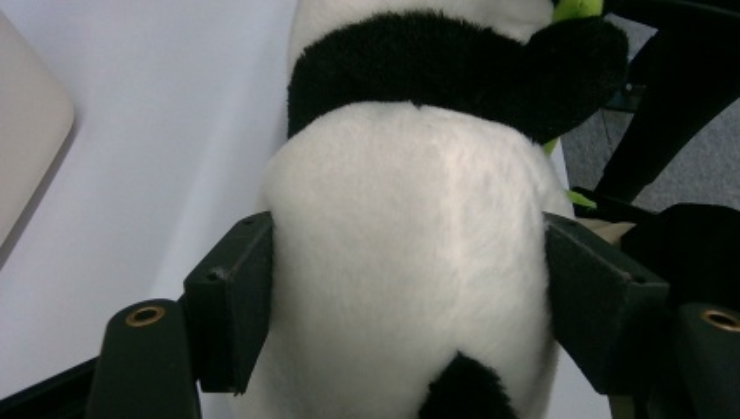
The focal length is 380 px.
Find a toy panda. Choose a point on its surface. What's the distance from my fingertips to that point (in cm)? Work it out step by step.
Where the fingertips would meet: at (402, 234), depth ≈ 11.4 cm
Toy panda: at (440, 82), depth ≈ 11.9 cm
Forward = object depth - fingertip depth = 11.9 - 11.4 = 0.5 cm
Right of the fingertips ≈ 1.3 cm
Down from the fingertips ≈ -4.7 cm
Distance = √(forward² + right² + down²) = √(0.5² + 1.3² + (-4.7)²) = 4.9 cm
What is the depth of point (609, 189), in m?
0.48
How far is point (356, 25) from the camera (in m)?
0.11
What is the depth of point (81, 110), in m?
0.26
